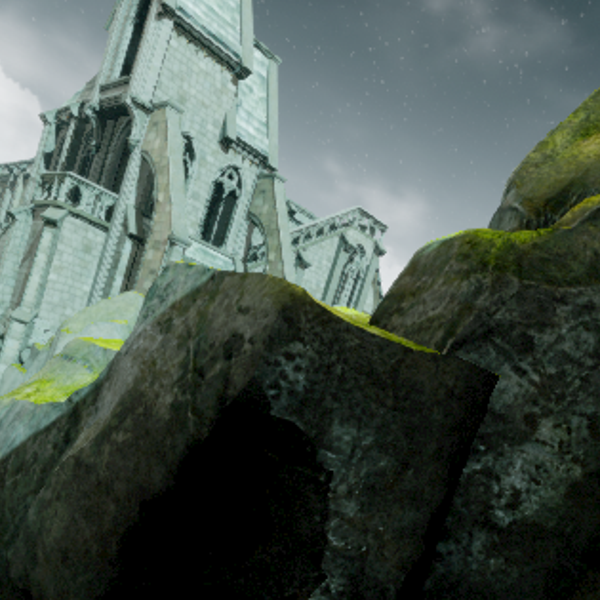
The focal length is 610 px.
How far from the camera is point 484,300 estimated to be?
315 centimetres

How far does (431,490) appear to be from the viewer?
2904mm

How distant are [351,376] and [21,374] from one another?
23513 millimetres

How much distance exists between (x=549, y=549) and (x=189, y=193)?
1177 inches

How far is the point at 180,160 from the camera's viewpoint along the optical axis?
2767 cm

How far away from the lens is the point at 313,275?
129 feet

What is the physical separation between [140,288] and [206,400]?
23.8 meters

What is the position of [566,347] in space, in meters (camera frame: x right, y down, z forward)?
(1.29, 0.26, 3.09)

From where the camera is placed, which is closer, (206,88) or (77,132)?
(206,88)

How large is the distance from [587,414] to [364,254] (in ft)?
130

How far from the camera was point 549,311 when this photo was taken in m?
3.12

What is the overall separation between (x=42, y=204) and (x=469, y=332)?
28170 mm

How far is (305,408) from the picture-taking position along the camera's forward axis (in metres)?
2.85

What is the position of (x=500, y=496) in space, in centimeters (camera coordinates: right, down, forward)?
(100, 99, 299)

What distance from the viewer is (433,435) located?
2.94m

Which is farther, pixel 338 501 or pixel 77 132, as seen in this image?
pixel 77 132

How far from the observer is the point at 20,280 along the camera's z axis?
92.0ft

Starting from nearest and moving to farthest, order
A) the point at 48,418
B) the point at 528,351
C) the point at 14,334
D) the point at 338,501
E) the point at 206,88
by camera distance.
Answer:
the point at 338,501 < the point at 528,351 < the point at 48,418 < the point at 14,334 < the point at 206,88

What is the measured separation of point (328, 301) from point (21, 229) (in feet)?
62.0

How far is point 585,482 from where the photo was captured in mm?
2983

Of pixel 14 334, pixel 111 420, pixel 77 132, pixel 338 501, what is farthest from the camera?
pixel 77 132

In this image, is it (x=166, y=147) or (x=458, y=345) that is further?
(x=166, y=147)

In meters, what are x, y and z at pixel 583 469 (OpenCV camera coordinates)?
(1.39, 0.84, 2.99)
